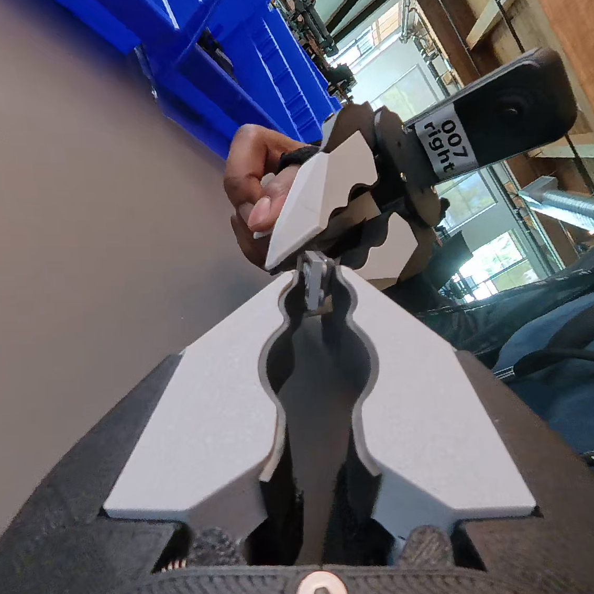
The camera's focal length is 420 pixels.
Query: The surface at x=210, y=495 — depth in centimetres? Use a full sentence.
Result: Along the camera's viewing axis, the surface at x=210, y=495 is 6.5 cm out.
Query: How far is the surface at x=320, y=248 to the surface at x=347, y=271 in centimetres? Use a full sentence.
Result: distance from the surface at x=320, y=248 to the surface at x=347, y=271 is roughly 12.1 cm
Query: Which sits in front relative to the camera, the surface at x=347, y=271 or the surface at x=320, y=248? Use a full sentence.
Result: Between the surface at x=347, y=271 and the surface at x=320, y=248, the one more in the foreground is the surface at x=347, y=271.
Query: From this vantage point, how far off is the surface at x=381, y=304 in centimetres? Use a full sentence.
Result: The distance from the camera to the surface at x=381, y=304 is 11.0 cm.
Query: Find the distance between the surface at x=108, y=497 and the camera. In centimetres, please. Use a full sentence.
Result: The distance from the camera to the surface at x=108, y=497 is 6.6 cm.
